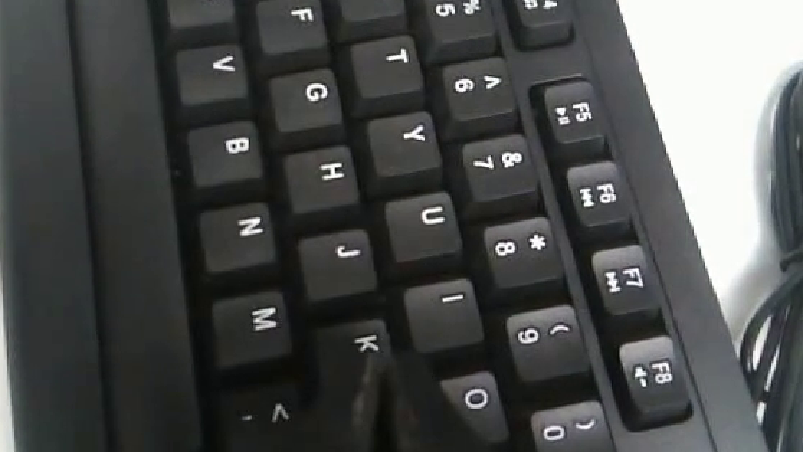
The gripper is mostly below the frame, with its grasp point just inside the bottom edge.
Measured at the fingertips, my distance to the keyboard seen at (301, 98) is 7.7 centimetres.
